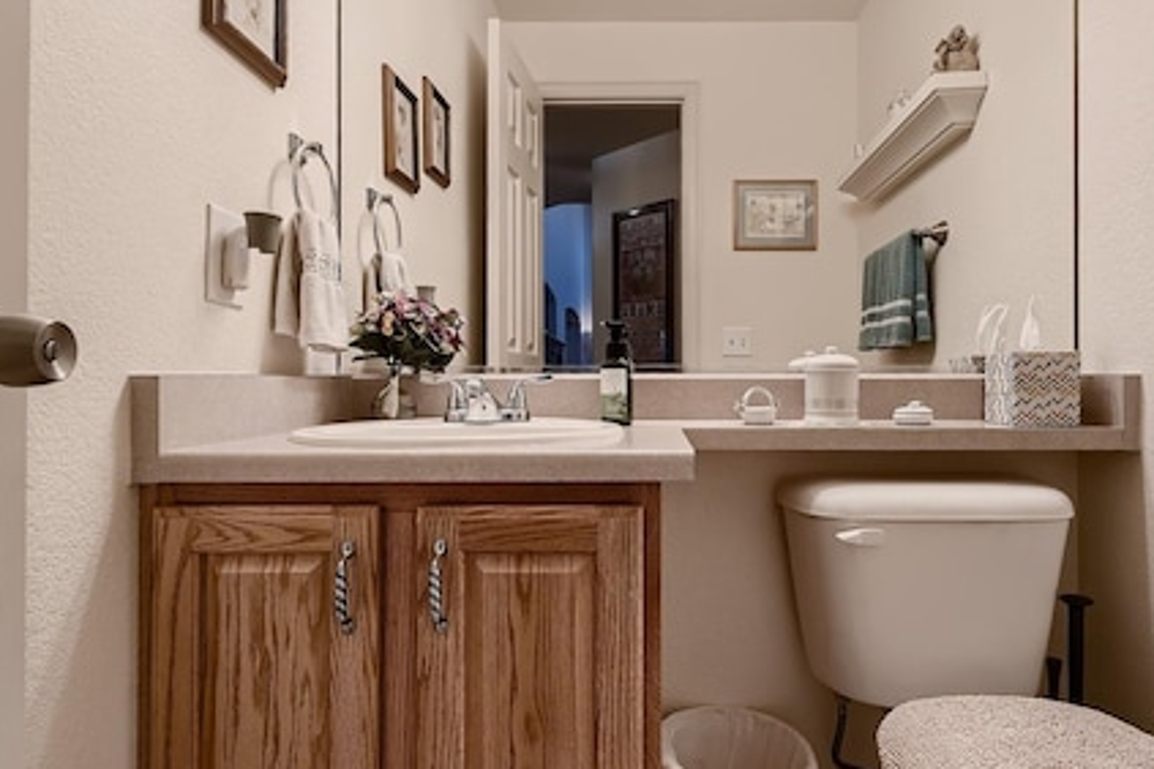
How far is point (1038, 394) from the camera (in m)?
1.391
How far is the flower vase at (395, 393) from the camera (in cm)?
153.3
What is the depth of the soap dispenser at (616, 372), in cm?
143.9
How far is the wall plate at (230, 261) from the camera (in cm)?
111.8
